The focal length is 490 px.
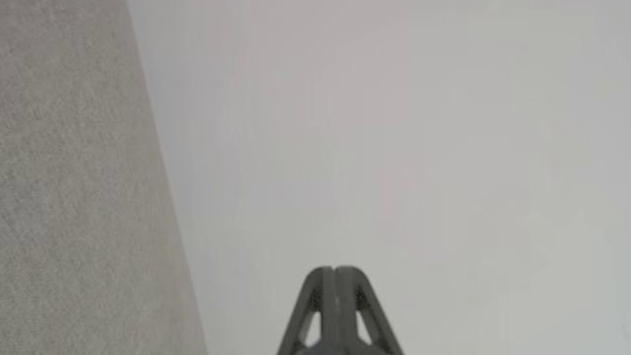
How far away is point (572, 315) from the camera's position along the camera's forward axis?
0.634m

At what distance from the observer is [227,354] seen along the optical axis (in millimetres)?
706

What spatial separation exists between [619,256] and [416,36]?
1.255ft

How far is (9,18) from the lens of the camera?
22.2 centimetres

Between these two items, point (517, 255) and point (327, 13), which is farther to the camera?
point (517, 255)

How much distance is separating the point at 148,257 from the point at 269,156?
25.2 centimetres

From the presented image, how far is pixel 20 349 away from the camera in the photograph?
0.202m

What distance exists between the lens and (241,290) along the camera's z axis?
657mm

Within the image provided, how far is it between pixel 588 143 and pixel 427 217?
19.9 cm

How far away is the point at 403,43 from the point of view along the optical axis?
519 mm

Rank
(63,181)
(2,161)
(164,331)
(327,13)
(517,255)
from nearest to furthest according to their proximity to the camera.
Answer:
1. (2,161)
2. (63,181)
3. (164,331)
4. (327,13)
5. (517,255)

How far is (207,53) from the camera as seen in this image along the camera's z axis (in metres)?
0.540

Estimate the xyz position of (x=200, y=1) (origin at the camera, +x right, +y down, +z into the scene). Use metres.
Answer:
(-0.115, -0.176, 0.521)

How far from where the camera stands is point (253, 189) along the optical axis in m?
0.597

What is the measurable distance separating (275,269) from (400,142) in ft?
0.772

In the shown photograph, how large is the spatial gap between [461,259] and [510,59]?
25.0 cm

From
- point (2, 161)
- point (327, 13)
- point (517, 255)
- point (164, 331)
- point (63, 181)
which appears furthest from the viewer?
point (517, 255)

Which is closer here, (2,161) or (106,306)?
(2,161)

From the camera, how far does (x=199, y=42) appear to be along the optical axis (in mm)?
536

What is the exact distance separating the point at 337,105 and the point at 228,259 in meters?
0.248

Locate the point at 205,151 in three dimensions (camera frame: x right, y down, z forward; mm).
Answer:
(-127, -29, 582)

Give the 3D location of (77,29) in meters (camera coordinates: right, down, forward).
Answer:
(-0.130, -0.080, 0.282)
